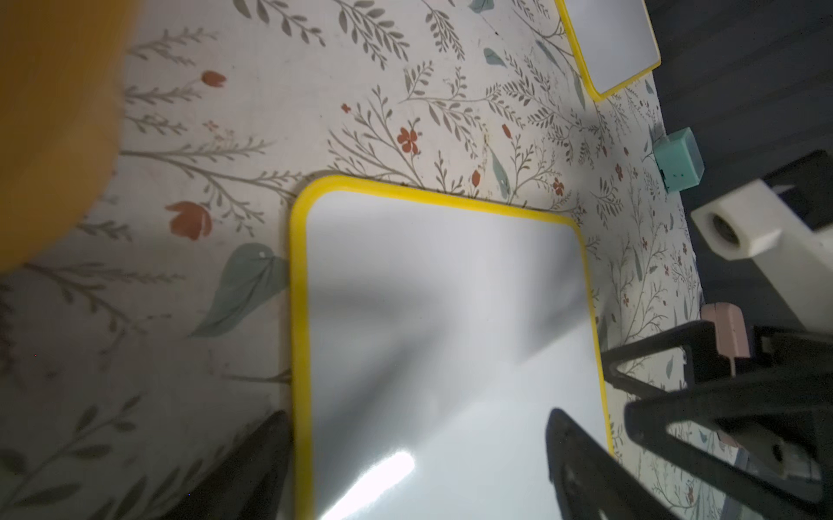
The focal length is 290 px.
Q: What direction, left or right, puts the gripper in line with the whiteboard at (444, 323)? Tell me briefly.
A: Looks like right.
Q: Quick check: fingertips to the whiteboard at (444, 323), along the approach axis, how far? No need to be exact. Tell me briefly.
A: About 5 cm, forward only.
